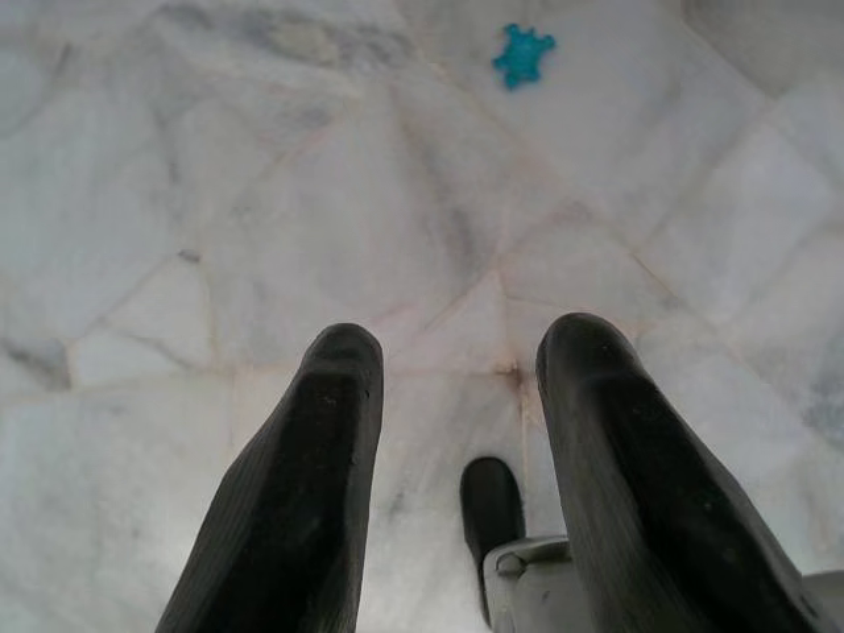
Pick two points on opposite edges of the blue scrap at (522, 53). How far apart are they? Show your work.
Real span ≈ 9.5 cm
Edges: (507, 88), (533, 28)
Span in the image = √((533 - 507)² + (88 - 28)²) = 65 px
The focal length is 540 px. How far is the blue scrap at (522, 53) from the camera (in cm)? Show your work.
Depth = focal length × real span / span in the image = 540 × 9.5 / 65 = 78.9 cm
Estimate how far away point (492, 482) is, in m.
0.625
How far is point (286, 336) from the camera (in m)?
0.687
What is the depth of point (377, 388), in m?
0.087
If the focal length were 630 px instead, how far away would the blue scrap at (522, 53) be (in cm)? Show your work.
Depth = focal length × real span / span in the image = 630 × 9.5 / 65 = 92.1 cm
